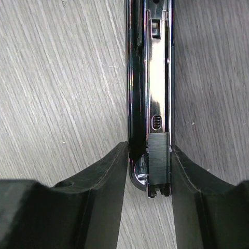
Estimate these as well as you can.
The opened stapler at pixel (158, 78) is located 5.1 cm from the end effector's fingertips.
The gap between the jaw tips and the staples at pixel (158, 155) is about 1.1 cm.
